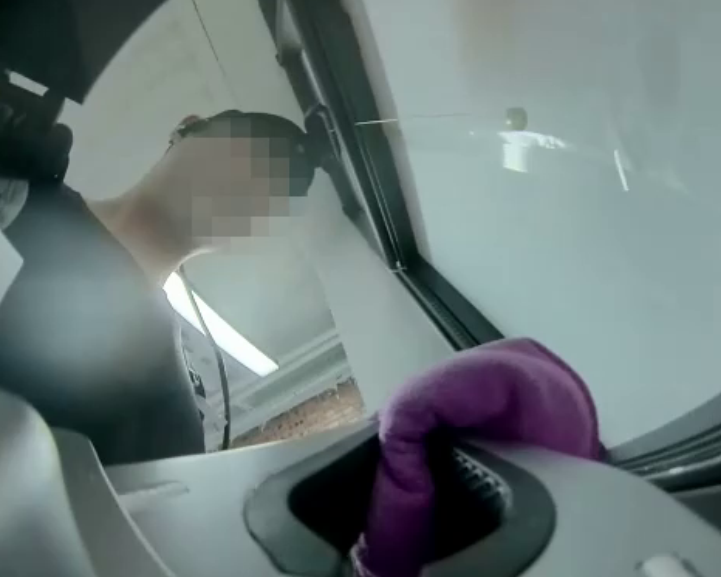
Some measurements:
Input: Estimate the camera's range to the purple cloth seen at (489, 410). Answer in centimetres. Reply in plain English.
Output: The purple cloth seen at (489, 410) has a depth from the camera of 7.5 centimeters.
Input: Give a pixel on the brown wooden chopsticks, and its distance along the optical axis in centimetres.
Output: I can't tell, because I don't see any brown wooden chopsticks.
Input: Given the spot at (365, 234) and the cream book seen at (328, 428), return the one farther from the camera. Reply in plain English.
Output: I don't see a cream book.
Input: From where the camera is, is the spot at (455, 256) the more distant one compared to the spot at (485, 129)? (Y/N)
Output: Y.
